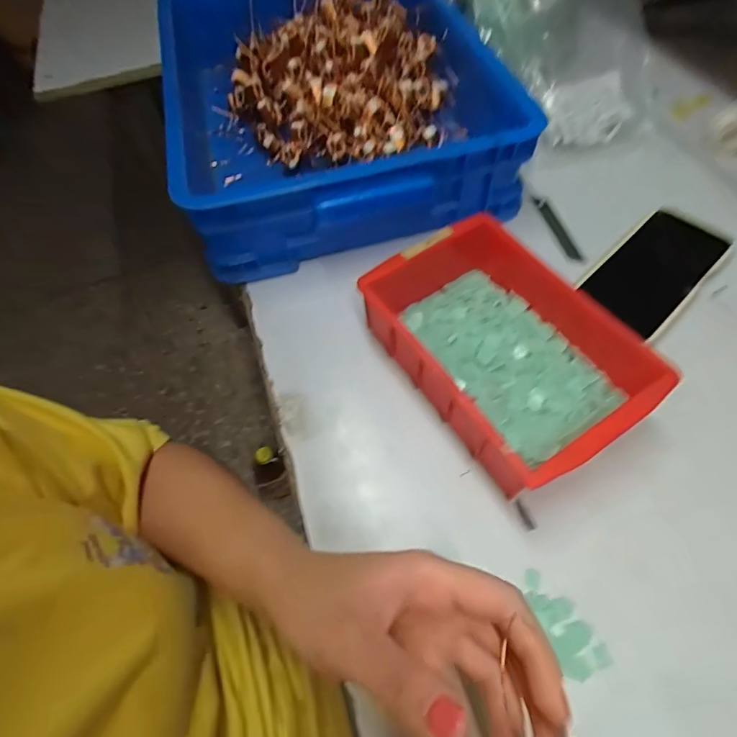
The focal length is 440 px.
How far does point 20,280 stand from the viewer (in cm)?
154.9

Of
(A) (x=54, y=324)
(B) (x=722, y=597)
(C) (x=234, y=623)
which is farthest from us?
(A) (x=54, y=324)

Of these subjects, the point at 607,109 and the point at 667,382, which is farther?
the point at 607,109

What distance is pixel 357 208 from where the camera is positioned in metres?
0.372

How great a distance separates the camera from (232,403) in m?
1.175

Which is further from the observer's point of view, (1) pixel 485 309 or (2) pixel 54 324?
(2) pixel 54 324

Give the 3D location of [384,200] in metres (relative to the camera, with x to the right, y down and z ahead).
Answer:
(0.014, -0.144, 0.375)

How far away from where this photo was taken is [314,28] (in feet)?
1.604

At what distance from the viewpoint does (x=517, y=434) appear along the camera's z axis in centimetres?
31.6

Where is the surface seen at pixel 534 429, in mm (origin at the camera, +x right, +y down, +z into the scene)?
(121, 44, 318)

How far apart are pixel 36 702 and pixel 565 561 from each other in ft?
0.958

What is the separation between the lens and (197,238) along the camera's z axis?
63.34 inches

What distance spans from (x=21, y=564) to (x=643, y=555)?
0.357 meters

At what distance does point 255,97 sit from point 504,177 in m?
0.294

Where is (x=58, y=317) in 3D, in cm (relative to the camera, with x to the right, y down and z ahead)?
(-96.8, -15.8, 136.6)

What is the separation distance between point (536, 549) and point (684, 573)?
9.3 cm

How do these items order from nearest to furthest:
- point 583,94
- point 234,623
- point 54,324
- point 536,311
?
point 234,623 < point 536,311 < point 583,94 < point 54,324

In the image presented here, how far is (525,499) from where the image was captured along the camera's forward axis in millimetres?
310

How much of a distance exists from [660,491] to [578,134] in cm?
38.3

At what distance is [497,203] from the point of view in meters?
0.430

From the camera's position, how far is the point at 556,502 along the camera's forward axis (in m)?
0.308

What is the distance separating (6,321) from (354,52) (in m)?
1.430

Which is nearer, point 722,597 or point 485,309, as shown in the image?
point 722,597
